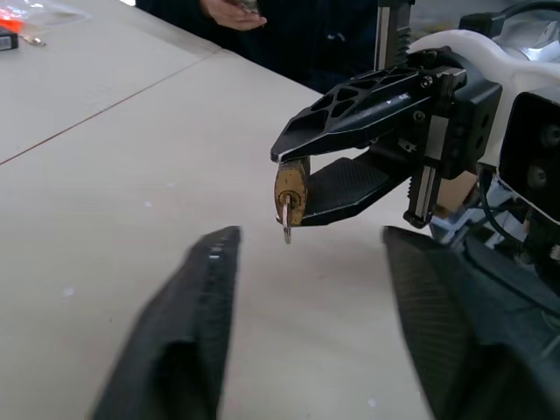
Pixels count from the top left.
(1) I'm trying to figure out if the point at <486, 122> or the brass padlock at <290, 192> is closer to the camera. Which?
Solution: The brass padlock at <290, 192>.
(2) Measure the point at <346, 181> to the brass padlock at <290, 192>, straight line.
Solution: 1.8 inches.
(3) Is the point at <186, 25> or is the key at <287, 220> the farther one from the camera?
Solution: The point at <186, 25>.
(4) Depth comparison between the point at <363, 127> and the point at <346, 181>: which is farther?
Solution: The point at <346, 181>.
